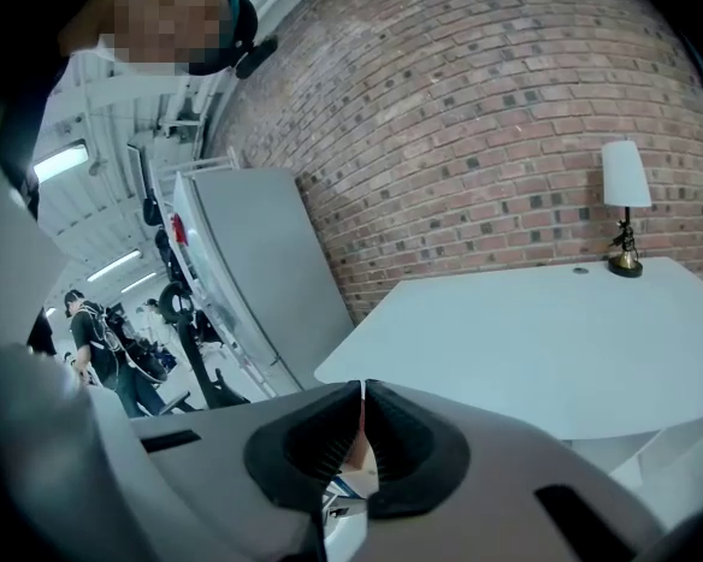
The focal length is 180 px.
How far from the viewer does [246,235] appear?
0.677 metres

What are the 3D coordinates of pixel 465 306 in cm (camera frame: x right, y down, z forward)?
(34.2, 7.5, 48.5)

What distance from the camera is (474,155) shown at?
0.462 meters

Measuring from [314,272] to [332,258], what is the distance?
0.170m

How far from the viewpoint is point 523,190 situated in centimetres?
41.7

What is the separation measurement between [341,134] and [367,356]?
0.890 meters

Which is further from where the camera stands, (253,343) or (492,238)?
(253,343)

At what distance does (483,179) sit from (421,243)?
338 millimetres

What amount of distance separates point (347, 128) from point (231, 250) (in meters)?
0.694

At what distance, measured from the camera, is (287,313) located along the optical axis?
0.784m

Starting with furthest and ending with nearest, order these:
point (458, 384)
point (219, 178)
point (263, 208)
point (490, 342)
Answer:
1. point (263, 208)
2. point (219, 178)
3. point (490, 342)
4. point (458, 384)

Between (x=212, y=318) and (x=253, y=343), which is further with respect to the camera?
(x=212, y=318)

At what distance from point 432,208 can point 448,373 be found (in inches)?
22.75

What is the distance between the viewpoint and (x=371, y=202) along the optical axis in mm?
767

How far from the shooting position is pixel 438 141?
0.507 meters

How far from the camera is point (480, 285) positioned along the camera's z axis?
0.541 meters

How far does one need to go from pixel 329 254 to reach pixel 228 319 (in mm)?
633

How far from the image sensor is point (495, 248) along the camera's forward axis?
0.552 meters

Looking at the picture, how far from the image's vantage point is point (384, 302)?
0.717m

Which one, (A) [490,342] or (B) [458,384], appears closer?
(B) [458,384]

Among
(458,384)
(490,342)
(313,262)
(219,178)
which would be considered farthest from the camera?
(313,262)

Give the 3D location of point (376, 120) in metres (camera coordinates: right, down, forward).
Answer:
(0.085, -0.637, 0.585)

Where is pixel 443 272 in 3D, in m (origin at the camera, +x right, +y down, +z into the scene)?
(0.390, -0.038, 0.714)
